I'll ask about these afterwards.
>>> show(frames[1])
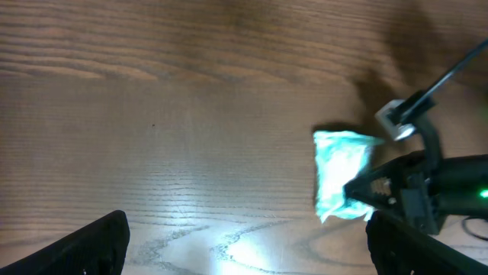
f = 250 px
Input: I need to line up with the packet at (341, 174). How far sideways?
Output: right by 5.0 inches
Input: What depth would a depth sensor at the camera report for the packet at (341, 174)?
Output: 13.1 inches
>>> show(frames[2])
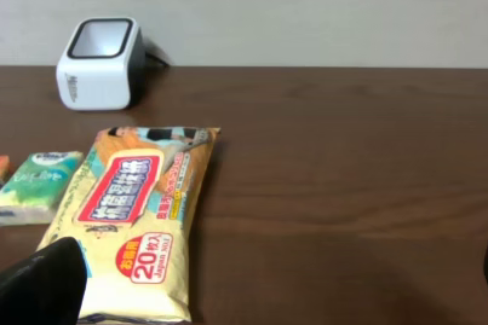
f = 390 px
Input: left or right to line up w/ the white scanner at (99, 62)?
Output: left
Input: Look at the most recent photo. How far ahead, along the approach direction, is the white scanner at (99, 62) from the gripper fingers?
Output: 15.3 inches
